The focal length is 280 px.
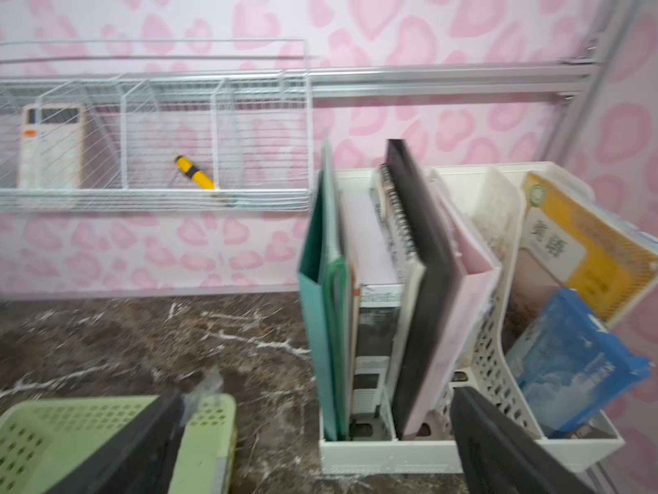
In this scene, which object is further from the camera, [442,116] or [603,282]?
[442,116]

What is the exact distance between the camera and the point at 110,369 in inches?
18.16

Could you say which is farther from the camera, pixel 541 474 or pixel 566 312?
pixel 566 312

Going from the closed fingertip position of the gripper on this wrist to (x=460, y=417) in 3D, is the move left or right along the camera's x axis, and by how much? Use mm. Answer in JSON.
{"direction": "right", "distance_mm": 49}

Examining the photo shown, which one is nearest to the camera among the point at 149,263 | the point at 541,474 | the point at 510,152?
the point at 541,474

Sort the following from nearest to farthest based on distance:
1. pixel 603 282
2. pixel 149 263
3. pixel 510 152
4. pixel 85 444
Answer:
1. pixel 603 282
2. pixel 85 444
3. pixel 510 152
4. pixel 149 263

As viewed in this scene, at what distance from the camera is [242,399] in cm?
42.4

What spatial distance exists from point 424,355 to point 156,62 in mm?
494

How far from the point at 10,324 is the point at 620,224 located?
0.993 metres

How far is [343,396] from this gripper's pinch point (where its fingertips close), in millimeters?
189

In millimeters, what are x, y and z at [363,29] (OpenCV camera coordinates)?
(46, -280, 388)

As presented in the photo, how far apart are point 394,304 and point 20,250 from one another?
784 millimetres

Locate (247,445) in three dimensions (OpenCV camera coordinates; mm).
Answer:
(-115, 257, 377)

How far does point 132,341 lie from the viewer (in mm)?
501

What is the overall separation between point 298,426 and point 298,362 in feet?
0.307

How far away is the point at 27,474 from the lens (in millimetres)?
339

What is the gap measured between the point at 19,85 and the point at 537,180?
724mm

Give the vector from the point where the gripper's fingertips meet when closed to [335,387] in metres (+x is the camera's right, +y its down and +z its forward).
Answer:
(0.009, 0.067, 0.154)

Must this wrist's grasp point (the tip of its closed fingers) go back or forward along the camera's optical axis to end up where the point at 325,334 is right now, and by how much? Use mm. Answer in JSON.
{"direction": "forward", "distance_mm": 102}

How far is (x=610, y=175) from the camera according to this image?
407mm

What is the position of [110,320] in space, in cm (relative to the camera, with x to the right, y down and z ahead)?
(-44.8, 13.9, 54.1)

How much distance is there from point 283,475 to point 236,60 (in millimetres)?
534

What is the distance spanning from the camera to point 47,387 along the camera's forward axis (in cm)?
43.6

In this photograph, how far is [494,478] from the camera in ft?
0.262

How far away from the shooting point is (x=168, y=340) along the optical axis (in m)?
0.503

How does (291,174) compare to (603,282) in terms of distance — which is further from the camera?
(291,174)

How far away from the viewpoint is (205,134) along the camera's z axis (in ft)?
1.470
